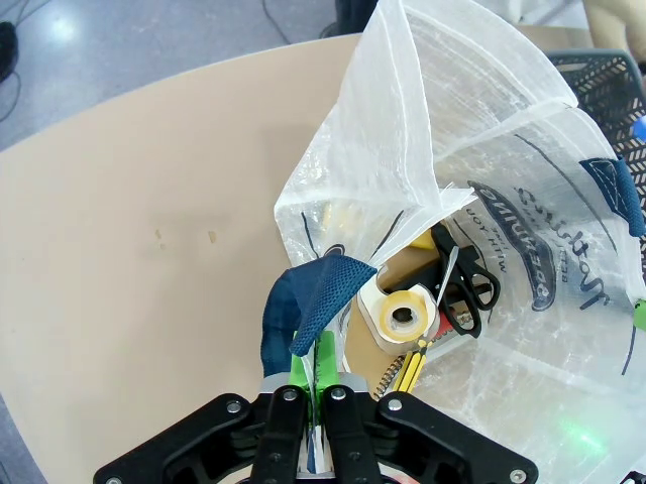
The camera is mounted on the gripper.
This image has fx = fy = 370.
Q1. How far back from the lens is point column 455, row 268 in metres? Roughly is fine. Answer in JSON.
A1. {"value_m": 0.35}

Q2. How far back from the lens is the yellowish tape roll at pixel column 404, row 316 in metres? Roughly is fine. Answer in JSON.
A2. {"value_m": 0.34}

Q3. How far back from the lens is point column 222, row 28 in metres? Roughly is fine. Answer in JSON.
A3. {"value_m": 1.24}

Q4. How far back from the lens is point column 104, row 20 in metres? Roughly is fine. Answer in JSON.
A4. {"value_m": 1.17}

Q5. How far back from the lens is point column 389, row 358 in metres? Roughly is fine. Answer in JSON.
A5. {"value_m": 0.38}

